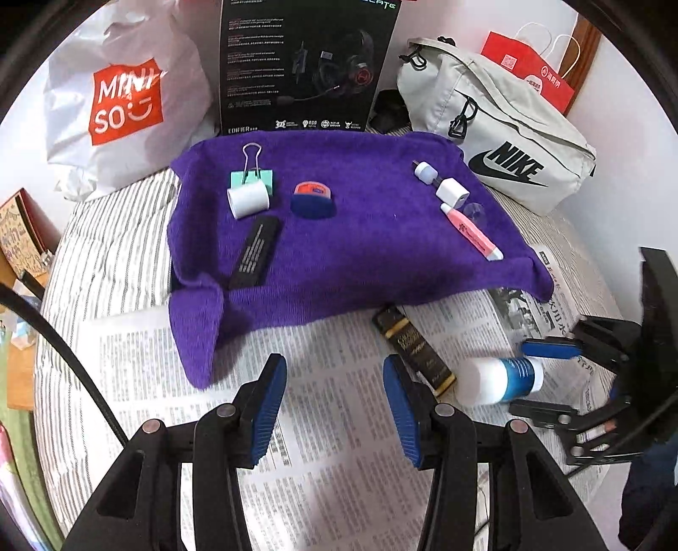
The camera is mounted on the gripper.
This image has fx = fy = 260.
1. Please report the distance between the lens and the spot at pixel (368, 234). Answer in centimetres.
22.9 cm
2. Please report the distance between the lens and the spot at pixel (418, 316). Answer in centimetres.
20.1 cm
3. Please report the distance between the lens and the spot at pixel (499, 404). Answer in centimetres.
17.1 cm
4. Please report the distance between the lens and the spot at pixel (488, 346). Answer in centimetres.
19.7 cm
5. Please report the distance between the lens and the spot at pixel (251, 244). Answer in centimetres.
19.2 cm
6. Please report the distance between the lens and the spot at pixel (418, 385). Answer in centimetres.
9.2 cm
